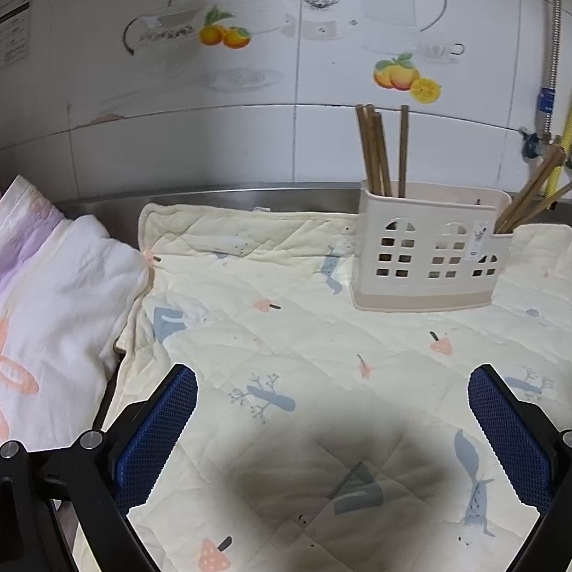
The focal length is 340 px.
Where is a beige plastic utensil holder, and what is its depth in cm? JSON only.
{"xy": [431, 251], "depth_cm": 36.5}
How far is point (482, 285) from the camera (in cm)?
40.7
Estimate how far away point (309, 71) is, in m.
0.375
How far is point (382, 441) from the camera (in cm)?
25.3
